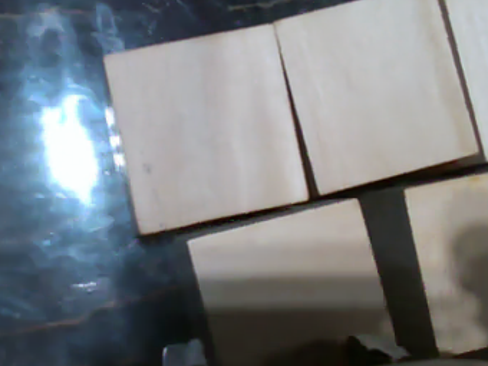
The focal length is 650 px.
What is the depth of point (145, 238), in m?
0.284
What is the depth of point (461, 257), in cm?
23.7
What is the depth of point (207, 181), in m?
0.228
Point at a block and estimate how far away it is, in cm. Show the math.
Position in the image: (365, 48)
Edges: (354, 3), (399, 174)
Size in the image = sqrt((399 - 354)^2 + (174 - 3)^2) = 177 px
Actual size ≈ 6.3 cm
Distance from the camera = focal length * actual size / size in the image = 650 * 6.3 / 177 = 23.1 cm
